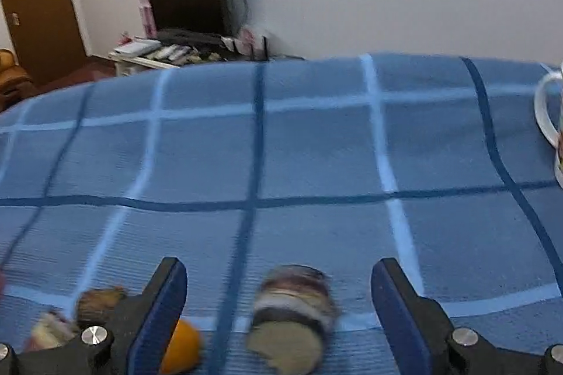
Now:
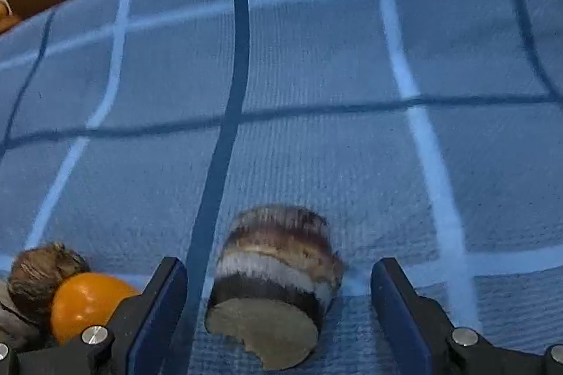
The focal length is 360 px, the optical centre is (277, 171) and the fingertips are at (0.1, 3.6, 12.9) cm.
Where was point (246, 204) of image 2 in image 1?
[266, 267]
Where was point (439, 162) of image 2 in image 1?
[409, 241]
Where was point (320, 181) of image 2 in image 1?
[321, 253]
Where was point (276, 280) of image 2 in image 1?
[295, 309]
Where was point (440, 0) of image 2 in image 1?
[419, 109]
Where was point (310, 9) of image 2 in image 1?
[315, 116]
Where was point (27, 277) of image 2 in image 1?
[95, 311]
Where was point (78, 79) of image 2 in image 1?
[116, 154]
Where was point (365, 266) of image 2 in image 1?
[353, 311]
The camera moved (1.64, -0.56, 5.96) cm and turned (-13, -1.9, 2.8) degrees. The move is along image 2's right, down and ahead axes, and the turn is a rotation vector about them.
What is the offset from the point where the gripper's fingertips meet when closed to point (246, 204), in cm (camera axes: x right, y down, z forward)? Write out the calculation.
In image 1: (266, 267)
Lens distortion: small
Corrected for the turn = (266, 267) rotated by (13, 1.9, -2.8) degrees = (281, 183)
Shift in x = 281 - 246 = 35 px
Pixels from centre = 281 - 277 = 4 px
Depth = (focal length * move right - pixels from centre * move ahead) / shift = (360 * 1.64 - 4 * 5.96) / 35 = (590.4 - 23.84) / 35 = 566.56 / 35 = 16.2 cm
Right of the camera = (x - centre x) * depth / focal length = (246 - 277) * 16.2 / 360 = -1.4 cm
Down from the camera = (y - centre y) * depth / focal length = (204 - 171) * 16.2 / 360 = 1.5 cm
From the fingertips = (right, down, depth) - fingertips = (-1.4, 1.5, 16.2) - (0.1, 3.6, 12.9) = (-1.5, -2.1, 3.3) cm
Between the fingers? no
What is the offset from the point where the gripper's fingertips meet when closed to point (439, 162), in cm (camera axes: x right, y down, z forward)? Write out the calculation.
In image 1: (409, 241)
Lens distortion: too large to triangulate
Depth by eye ~ 15.7 cm
Right of the camera ~ 7.6 cm
Down from the camera ~ -0.4 cm
From the fingertips = (right, down, depth) - fingertips = (7.6, -0.4, 15.7) - (0.1, 3.6, 12.9) = (7.5, -4.0, 2.8) cm
Between the fingers? no
